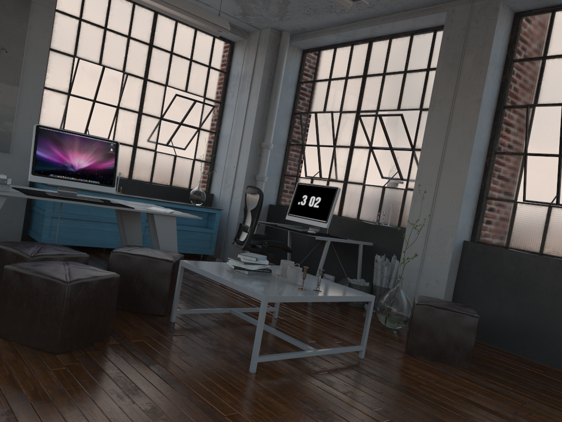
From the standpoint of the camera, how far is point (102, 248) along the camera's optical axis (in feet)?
20.0

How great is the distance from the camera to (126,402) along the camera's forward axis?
2127mm

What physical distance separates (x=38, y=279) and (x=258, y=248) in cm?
285

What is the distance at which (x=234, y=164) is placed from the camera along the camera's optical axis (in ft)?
22.7

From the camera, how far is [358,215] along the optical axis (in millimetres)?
5983

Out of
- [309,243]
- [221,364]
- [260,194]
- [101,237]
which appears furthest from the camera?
[309,243]

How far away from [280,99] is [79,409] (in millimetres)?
5577

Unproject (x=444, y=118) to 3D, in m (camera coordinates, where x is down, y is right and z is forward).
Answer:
(-1.06, 1.64, 4.87)

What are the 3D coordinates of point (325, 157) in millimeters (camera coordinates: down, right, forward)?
(-910, 599, 6599)

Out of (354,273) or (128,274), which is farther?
(354,273)

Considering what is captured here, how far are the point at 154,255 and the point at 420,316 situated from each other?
80.2 inches

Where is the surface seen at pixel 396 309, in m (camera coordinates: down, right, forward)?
(0.75, 1.02, 4.31)

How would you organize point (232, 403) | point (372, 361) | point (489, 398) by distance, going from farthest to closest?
point (372, 361)
point (489, 398)
point (232, 403)

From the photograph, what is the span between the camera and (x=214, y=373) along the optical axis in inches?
103

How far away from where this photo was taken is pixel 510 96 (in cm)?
472

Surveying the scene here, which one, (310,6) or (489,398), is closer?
(489,398)

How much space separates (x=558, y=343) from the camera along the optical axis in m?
4.05

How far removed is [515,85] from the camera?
4.69m

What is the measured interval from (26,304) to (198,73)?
5.10m

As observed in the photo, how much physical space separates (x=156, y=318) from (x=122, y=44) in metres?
4.19

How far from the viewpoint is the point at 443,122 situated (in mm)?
4878

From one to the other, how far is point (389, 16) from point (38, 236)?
4.62 metres

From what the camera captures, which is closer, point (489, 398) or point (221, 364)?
point (221, 364)
